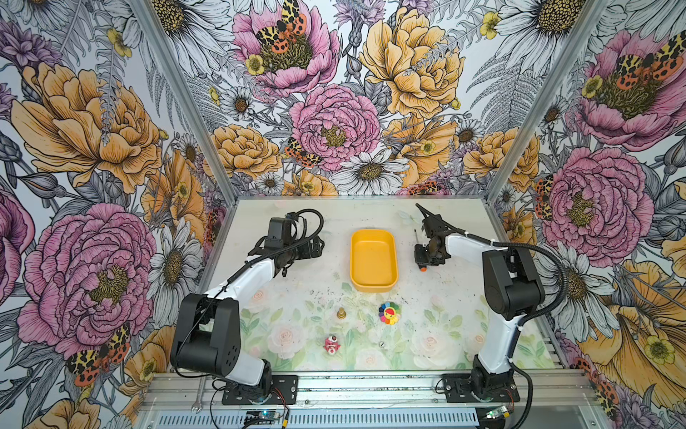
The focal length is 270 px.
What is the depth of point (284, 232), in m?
0.73
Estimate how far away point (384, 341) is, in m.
0.84
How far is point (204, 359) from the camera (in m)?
0.44
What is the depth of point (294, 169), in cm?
116.6
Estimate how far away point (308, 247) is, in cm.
81.4
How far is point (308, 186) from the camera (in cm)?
123.9
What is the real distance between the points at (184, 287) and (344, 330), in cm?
56.5
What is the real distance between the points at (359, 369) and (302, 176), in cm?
78.4
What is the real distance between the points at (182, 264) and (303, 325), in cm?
45.8
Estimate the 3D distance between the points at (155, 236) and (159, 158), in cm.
23.4
